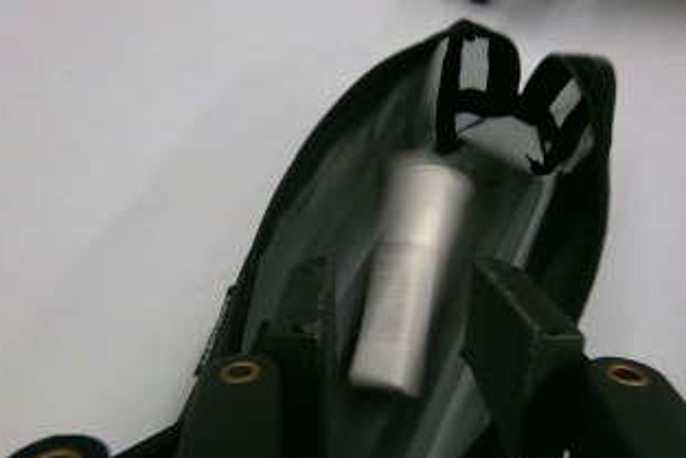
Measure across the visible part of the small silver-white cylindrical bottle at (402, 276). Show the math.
Physical size: about 2.9 cm
Endpoints: (372, 270), (441, 284)
Apparent size = sqrt((441 - 372)^2 + (284 - 270)^2) = 70 px
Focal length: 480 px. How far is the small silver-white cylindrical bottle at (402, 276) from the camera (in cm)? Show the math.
Depth = focal length * physical size / apparent size = 480 * 2.9 / 70 = 19.9 cm
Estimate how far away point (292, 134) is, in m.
0.228
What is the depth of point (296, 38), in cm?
25.8
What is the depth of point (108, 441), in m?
0.165
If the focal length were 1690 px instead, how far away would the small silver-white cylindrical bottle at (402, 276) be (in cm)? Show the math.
Depth = focal length * physical size / apparent size = 1690 * 2.9 / 70 = 70.0 cm
